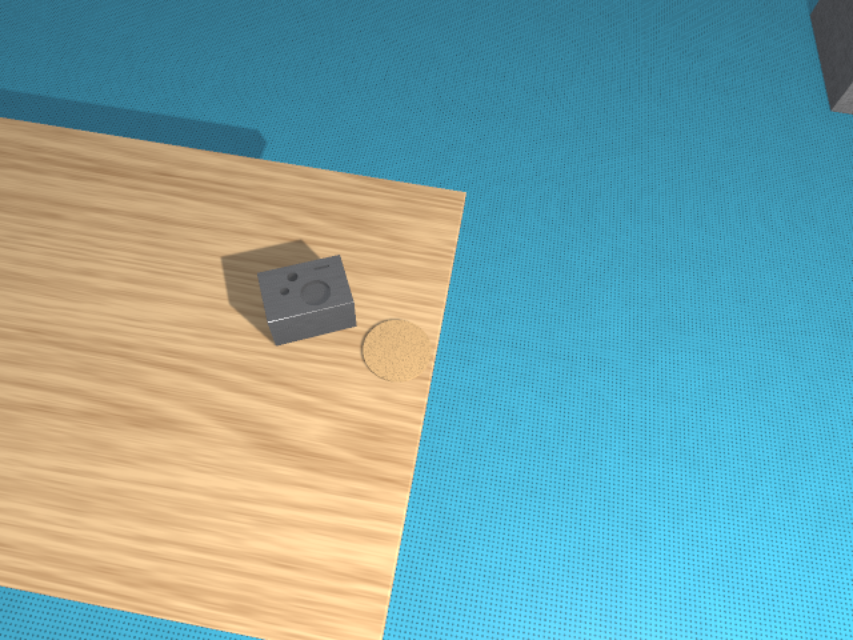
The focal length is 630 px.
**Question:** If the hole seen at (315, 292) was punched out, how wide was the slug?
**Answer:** Roughly 0.037 m.

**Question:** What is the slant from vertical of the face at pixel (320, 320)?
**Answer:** Roughly 0 degrees.

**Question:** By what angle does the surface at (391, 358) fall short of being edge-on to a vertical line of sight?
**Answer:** Roughly 90 degrees.

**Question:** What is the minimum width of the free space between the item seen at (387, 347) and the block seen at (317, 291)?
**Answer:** Roughly 0.020 m.

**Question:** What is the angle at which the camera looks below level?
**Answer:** Roughly 60 degrees.

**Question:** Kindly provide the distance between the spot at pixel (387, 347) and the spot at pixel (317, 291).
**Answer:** Roughly 0.111 m.

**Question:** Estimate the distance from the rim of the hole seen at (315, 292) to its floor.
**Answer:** Roughly 0.008 m.

